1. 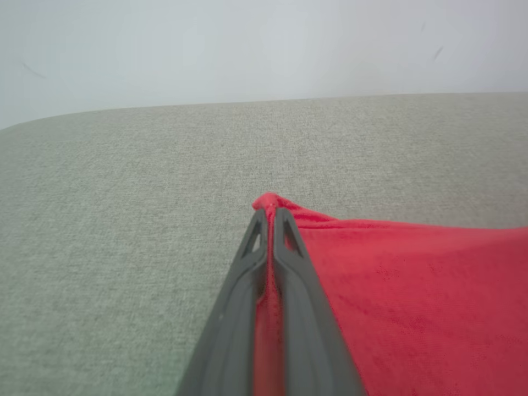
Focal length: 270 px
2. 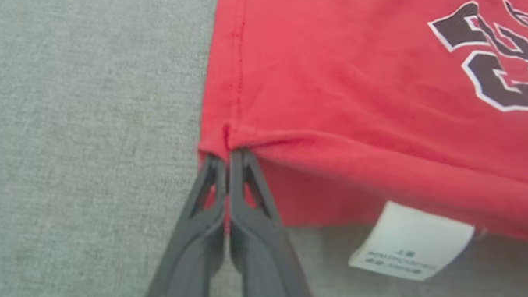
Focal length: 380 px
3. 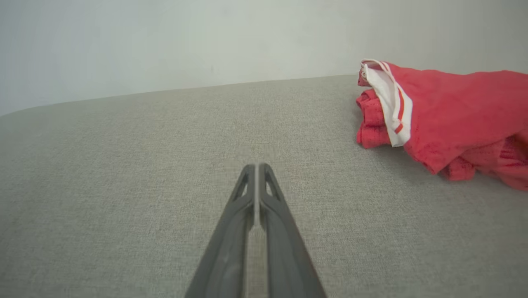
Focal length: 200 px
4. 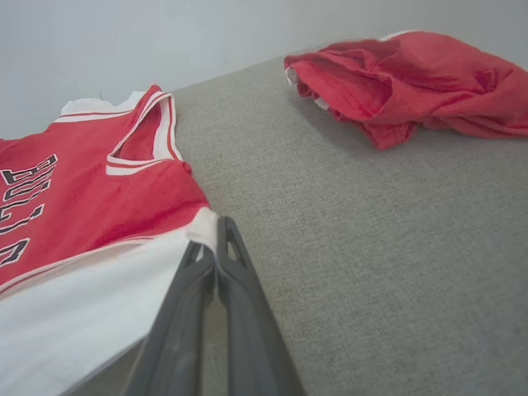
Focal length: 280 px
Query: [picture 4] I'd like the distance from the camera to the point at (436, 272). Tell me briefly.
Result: 14.7 cm from the camera.
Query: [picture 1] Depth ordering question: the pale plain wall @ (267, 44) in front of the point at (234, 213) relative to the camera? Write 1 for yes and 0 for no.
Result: 0
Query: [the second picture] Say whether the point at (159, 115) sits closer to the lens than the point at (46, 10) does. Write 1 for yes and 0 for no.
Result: 1
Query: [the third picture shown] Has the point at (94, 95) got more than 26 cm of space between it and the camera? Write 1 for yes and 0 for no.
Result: 1
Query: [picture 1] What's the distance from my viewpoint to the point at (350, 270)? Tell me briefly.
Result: Approximately 11.5 cm.
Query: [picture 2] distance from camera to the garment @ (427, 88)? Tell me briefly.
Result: Looks like 21.8 cm.
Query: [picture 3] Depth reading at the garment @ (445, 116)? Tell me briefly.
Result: Looks like 16.8 cm.
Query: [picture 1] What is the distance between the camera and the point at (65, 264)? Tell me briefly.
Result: Close to 13.0 cm.
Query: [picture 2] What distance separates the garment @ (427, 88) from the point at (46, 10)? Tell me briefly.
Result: Somewhere around 22.8 cm.
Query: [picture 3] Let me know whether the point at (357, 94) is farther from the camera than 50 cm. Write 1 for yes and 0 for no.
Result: 0
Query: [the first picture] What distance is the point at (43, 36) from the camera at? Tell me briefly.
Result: Roughly 34.2 cm from the viewpoint.
